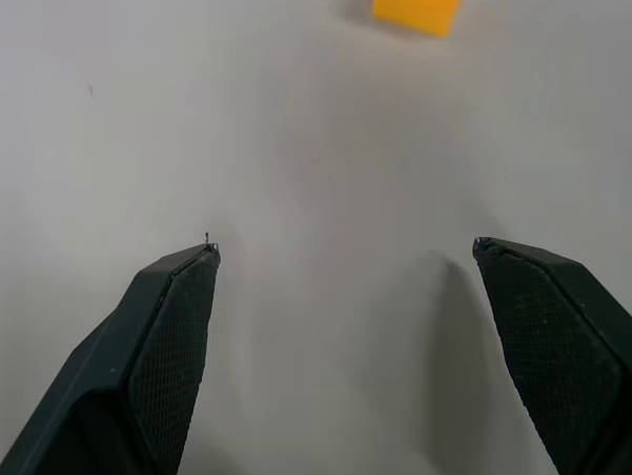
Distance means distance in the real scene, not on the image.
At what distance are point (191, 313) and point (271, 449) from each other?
33mm

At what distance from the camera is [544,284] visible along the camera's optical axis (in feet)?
0.240

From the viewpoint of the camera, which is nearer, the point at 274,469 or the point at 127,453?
the point at 127,453

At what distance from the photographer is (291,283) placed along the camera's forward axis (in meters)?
0.104

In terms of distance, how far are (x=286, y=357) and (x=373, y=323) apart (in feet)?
0.073

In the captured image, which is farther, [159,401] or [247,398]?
[247,398]

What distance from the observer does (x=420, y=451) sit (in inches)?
3.40

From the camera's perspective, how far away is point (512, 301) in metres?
0.084

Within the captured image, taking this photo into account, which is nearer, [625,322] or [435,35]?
[625,322]

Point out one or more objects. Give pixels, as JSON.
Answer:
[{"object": "yellow-orange cube", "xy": [419, 3]}]

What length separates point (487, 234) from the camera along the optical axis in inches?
4.42

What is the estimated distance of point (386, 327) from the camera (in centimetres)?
10.0

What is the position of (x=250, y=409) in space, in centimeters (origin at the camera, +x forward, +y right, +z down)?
(9.0, -1.4, 3.7)

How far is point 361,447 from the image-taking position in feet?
0.285

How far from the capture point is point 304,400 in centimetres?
9.1

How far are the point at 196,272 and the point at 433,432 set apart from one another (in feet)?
0.197

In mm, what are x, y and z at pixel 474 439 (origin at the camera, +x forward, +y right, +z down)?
(87, 33, 42)
